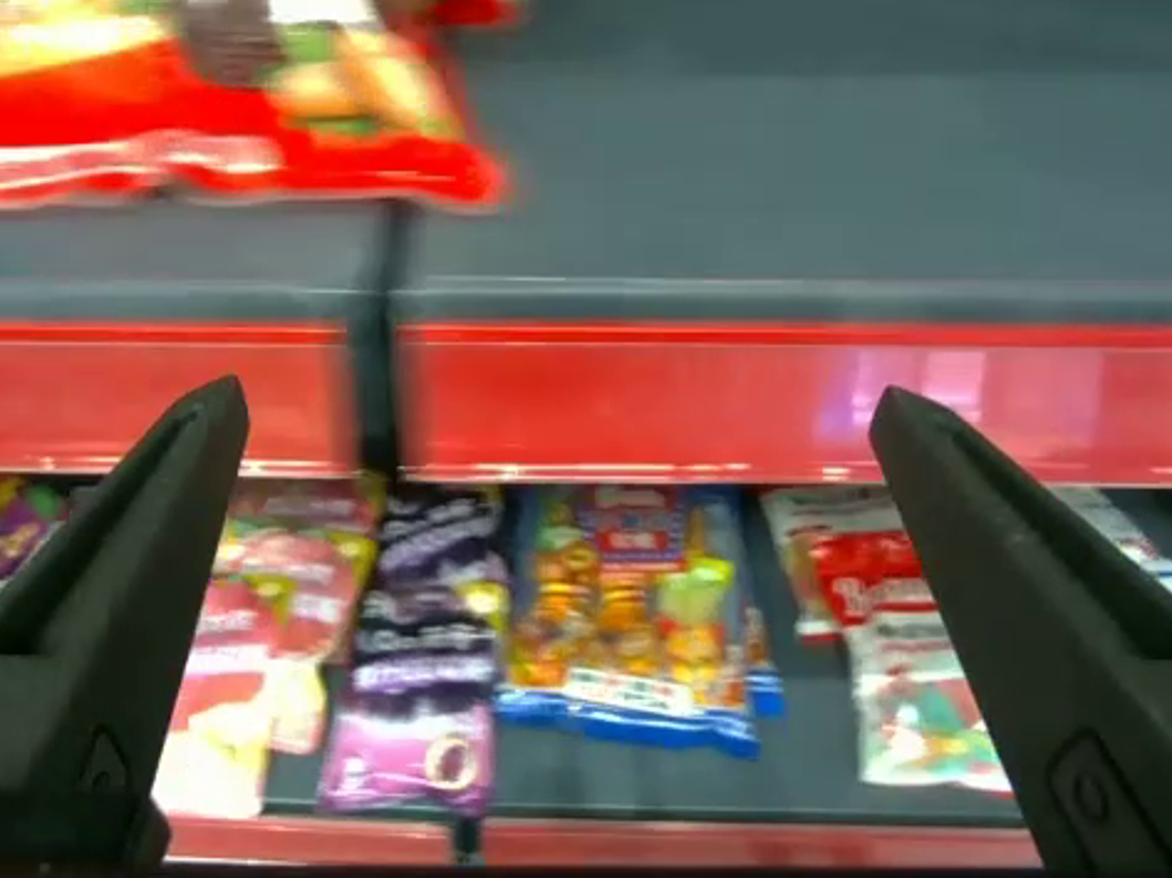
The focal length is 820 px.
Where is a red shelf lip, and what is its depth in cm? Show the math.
Pixel: (546, 403)
Edges: (848, 483), (849, 324)
Size in the image = sqrt((849 - 848)^2 + (483 - 324)^2) = 159 px
True size: about 3.7 cm
Distance from the camera = focal length * true size / size in the image = 820 * 3.7 / 159 = 19.1 cm
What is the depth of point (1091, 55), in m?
0.251
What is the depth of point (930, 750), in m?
0.425
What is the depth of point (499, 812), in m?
0.417
